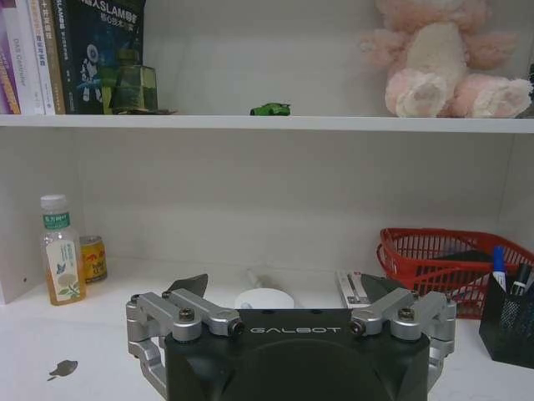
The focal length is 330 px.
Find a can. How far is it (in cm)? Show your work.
Position in the image: (93, 251)
Edge pixels: (91, 236), (97, 280)
Apparent span = sqrt((97 - 91)^2 + (280 - 236)^2) = 44 px
True span: about 9.6 cm
Depth = focal length * true span / apparent span = 330 * 9.6 / 44 = 72.0 cm
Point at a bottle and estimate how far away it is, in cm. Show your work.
Position in the image: (60, 240)
Edge pixels: (52, 194), (68, 303)
Apparent span = sqrt((68 - 52)^2 + (303 - 194)^2) = 110 px
True span: about 20.5 cm
Depth = focal length * true span / apparent span = 330 * 20.5 / 110 = 61.5 cm
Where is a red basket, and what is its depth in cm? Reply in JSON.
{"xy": [414, 244], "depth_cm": 71.5}
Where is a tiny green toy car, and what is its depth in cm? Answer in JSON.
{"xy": [271, 109], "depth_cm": 56.3}
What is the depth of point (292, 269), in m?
0.771
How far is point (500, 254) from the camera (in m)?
0.513
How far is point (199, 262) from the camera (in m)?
0.803
